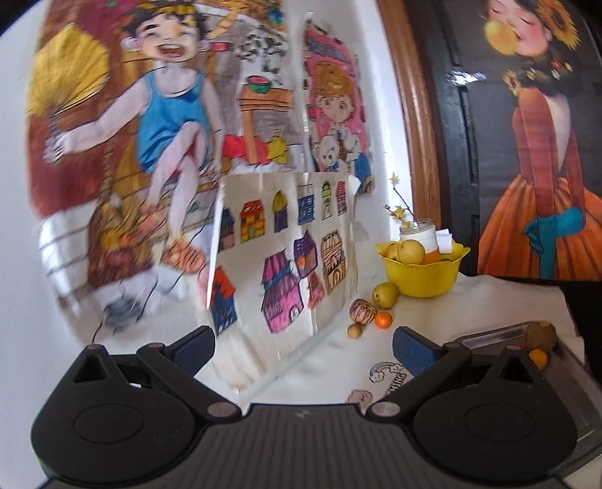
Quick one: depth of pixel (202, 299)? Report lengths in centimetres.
approx. 29.5cm

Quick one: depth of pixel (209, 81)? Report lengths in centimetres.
approx. 26.5cm

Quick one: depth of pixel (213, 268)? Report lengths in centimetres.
approx. 27.5cm

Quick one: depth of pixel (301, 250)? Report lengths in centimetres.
approx. 41.4cm

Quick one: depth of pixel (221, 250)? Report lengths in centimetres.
approx. 30.4cm

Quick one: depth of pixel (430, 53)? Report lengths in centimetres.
approx. 66.0cm

